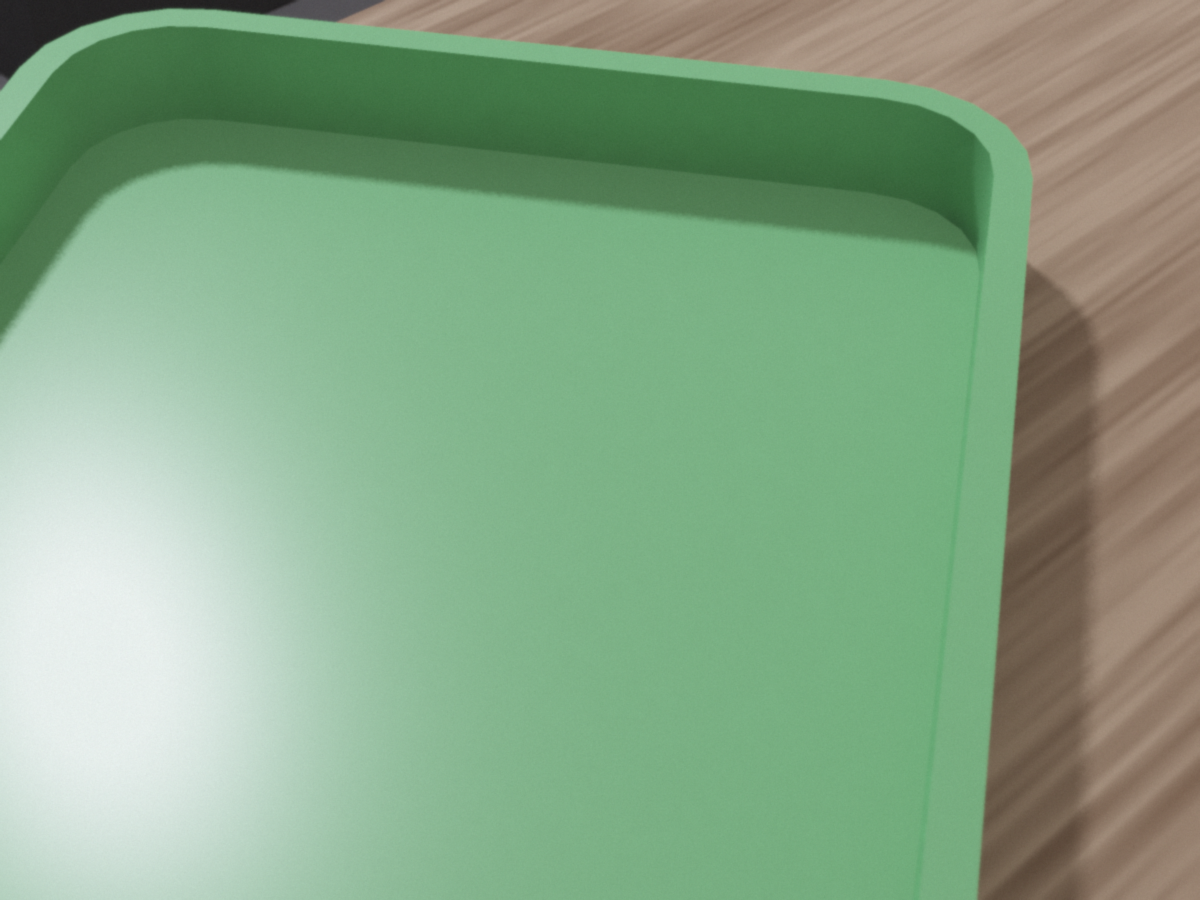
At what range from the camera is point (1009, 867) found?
32.8cm

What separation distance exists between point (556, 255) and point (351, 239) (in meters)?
0.045

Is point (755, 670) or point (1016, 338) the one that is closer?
point (755, 670)

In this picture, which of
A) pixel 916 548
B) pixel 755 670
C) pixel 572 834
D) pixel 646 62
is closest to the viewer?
pixel 572 834

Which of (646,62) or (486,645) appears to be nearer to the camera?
(486,645)

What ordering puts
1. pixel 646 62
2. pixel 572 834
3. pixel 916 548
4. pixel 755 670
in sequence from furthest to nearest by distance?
pixel 646 62 > pixel 916 548 > pixel 755 670 > pixel 572 834

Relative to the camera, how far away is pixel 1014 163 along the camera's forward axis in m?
0.431

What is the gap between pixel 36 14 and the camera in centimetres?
195.3

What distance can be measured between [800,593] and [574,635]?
0.041 m

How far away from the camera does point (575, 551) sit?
0.378 m

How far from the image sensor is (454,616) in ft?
1.198

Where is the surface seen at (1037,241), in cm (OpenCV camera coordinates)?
(9.5, -4.5, 45.7)

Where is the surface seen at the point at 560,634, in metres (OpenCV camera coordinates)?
(-0.007, 0.032, 0.362)

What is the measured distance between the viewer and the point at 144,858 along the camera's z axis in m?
0.325

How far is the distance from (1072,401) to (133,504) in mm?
183

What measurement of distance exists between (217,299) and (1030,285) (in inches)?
6.72

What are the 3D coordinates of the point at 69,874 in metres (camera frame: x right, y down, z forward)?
(-0.081, 0.065, 0.322)

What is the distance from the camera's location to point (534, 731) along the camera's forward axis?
0.345 meters

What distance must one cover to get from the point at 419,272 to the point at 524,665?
4.59 inches

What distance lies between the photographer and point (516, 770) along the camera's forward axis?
0.339m

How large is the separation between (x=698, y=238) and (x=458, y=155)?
63 millimetres

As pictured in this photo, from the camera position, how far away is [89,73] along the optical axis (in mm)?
470
